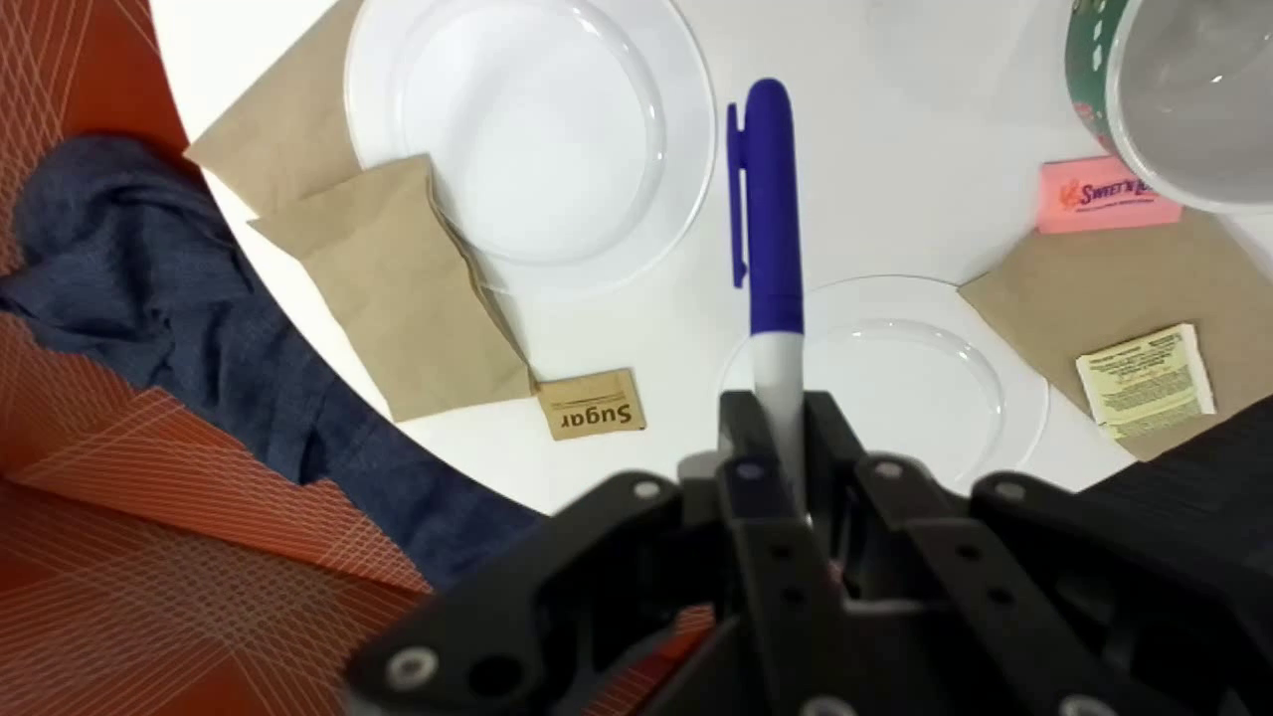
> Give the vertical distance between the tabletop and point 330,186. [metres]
0.000 m
